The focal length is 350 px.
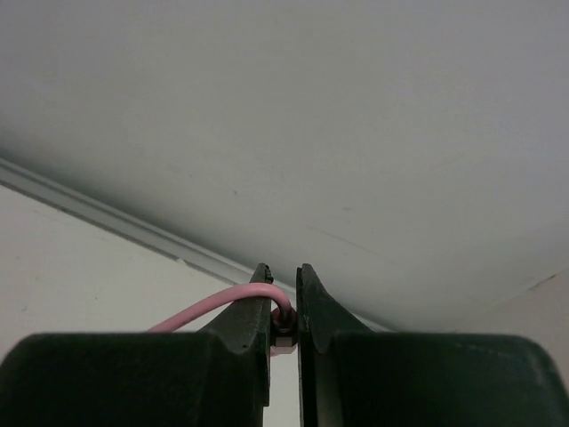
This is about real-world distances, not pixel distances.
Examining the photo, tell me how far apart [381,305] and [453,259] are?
0.630 feet

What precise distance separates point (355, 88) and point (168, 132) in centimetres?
27.8

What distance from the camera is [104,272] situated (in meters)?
0.549

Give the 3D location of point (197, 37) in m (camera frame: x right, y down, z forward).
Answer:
(-0.106, -0.208, 0.405)

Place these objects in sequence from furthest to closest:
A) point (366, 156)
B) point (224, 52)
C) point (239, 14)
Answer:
point (366, 156) > point (224, 52) > point (239, 14)

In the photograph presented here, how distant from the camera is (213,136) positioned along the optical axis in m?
0.500

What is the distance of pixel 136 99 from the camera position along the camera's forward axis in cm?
48.5

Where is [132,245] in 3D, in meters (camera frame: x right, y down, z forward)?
(-0.267, 0.051, 0.593)

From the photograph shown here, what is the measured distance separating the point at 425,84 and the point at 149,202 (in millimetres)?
485

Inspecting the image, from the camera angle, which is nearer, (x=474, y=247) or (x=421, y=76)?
(x=421, y=76)

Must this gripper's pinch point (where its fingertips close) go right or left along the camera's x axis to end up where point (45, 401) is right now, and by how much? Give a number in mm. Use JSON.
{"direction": "left", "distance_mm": 19}

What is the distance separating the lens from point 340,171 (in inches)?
19.42

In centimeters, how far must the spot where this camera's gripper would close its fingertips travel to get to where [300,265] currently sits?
52.0

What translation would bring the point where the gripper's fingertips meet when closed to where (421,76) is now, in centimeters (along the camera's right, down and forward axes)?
(14.7, -17.6, 23.0)

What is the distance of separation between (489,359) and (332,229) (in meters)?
0.550

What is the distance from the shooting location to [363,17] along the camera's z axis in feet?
1.157

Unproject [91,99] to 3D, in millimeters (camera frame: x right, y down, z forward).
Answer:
(-286, -169, 501)

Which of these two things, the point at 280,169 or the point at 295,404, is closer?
the point at 280,169

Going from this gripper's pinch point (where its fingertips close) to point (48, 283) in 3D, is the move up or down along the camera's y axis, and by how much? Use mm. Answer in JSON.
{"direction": "down", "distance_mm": 76}

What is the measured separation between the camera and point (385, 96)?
404 millimetres

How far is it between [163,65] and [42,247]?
1.111 ft

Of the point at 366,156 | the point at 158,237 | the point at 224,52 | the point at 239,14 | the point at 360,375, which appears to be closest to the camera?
the point at 360,375

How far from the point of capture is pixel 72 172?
2.016 feet

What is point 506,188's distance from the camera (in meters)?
0.453

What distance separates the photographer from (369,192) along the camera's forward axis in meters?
0.507

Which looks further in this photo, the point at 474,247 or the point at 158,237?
the point at 158,237

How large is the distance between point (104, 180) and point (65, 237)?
0.118 metres
